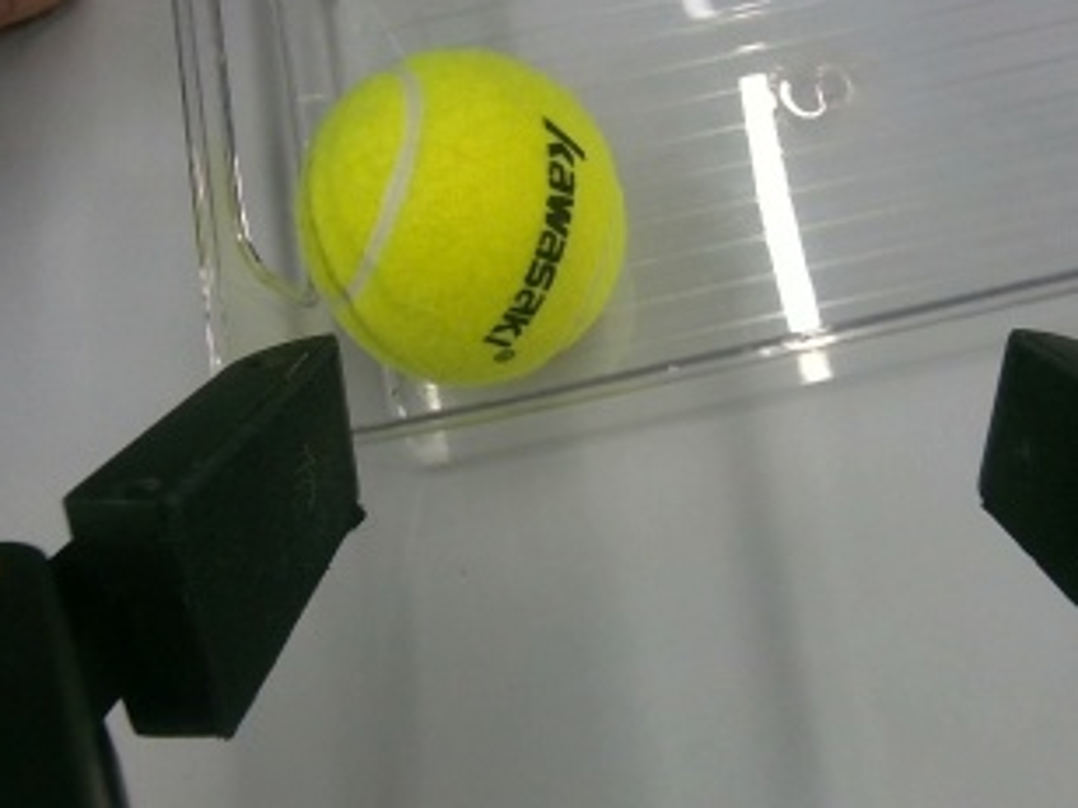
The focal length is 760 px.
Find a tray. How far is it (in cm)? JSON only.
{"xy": [929, 148], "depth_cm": 20.1}
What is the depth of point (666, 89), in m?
0.209
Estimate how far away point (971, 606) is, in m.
0.181
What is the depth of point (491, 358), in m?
0.148
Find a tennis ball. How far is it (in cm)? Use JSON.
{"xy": [460, 194], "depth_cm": 13.2}
